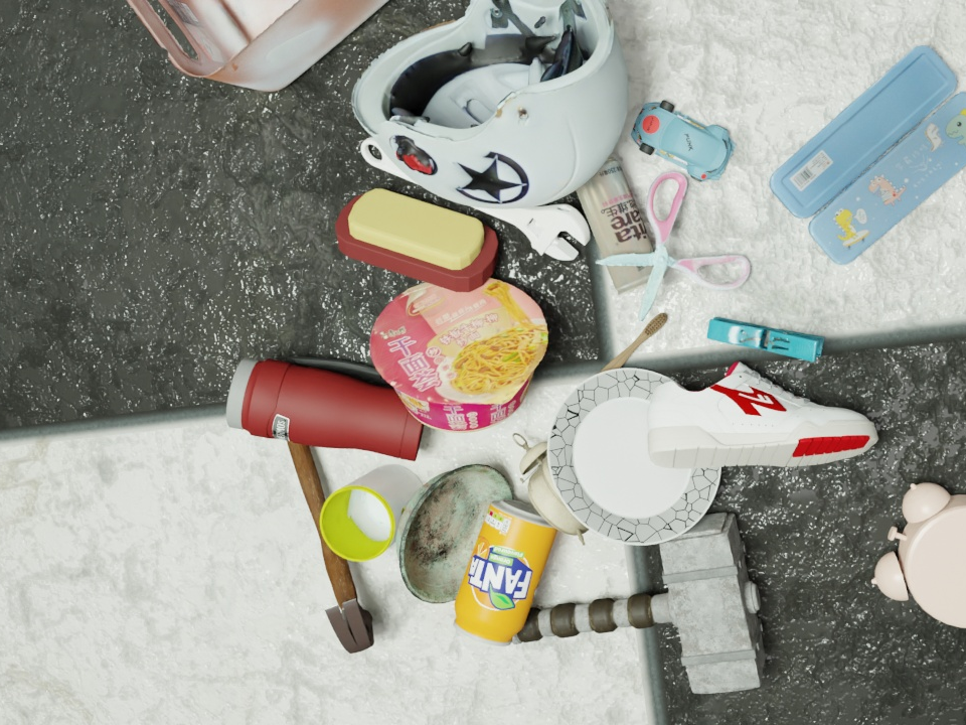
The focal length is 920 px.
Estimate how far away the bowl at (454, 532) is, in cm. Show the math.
Opposite edges: (488, 465), (413, 595)
Actual size parallel to the image plane ≈ 16.3 cm
Size in the image = √((488 − 413)² + (595 − 465)²) = 150 px
Distance = focal length × actual size / size in the image = 920 × 16.3 / 150 = 100.0 cm
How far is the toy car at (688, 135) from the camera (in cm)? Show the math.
Opposite edges: (636, 116), (728, 162)
Actual size parallel to the image plane ≈ 10.6 cm
Size in the image = √((728 − 636)² + (162 − 116)²) = 103 px
Distance = focal length × actual size / size in the image = 920 × 10.6 / 103 = 94.7 cm
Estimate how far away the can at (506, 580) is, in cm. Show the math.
Opposite edges: (523, 502), (476, 636)
Actual size parallel to the image plane ≈ 15.3 cm
Size in the image = √((523 − 476)² + (636 − 502)²) = 142 px
Distance = focal length × actual size / size in the image = 920 × 15.3 / 142 = 99.1 cm
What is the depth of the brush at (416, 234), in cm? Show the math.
Opposite edges: (339, 215), (495, 265)
Actual size parallel to the image plane ≈ 17.4 cm
Size in the image = √((495 − 339)² + (265 − 215)²) = 164 px
Distance = focal length × actual size / size in the image = 920 × 17.4 / 164 = 97.6 cm
